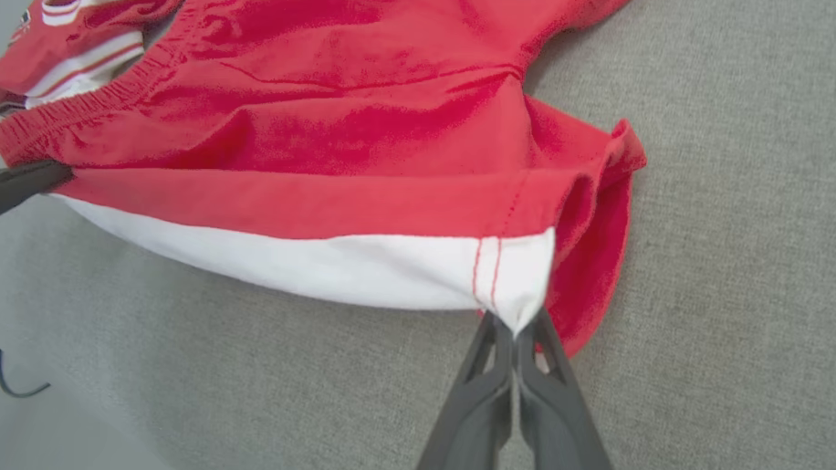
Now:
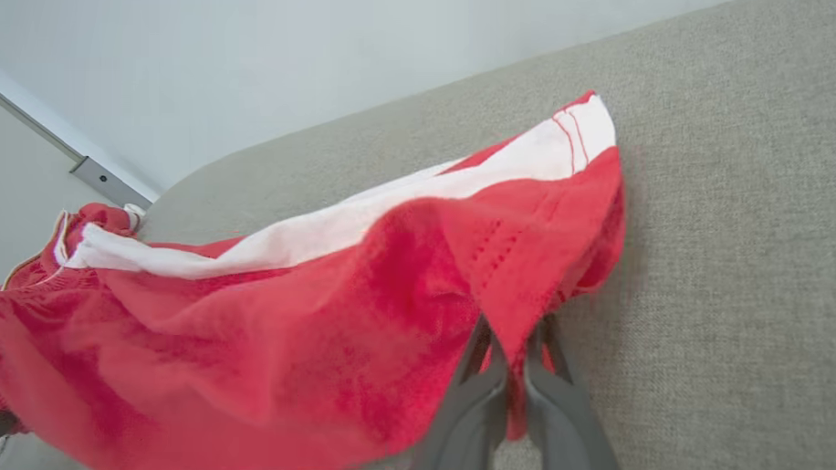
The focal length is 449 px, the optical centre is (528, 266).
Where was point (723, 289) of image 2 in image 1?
[783, 34]
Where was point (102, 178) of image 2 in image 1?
out of view
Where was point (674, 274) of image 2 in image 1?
[752, 23]
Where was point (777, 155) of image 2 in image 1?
out of view
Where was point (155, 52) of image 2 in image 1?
out of view
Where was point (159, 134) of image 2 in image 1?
out of view
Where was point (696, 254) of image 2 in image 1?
[769, 14]
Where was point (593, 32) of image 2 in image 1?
out of view
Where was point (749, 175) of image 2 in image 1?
out of view
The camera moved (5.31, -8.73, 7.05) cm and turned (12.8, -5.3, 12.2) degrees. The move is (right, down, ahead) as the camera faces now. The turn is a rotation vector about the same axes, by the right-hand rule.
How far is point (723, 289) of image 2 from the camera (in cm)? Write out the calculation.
Match in image 1: (783, 34)
Lens distortion: small
With the camera's turn undone = (783, 34) rotated by (-12.8, 5.3, -12.2) degrees = (769, 92)
Shift in y = 92 − 289 = -197 px
Pixels from centre = 92 − 266 = -174 px
Depth = (focal length × move down − pixels from centre × move ahead) / shift = (449 × (-8.73) − (-174) × 7.05) / (-197) = (-3919.77 − (-1226.7)) / (-197) = -2693.07 / (-197) = 13.7 cm
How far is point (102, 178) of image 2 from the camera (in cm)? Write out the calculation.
Match in image 1: out of view, so can't triangulate
Depth ≈ 81.2 cm
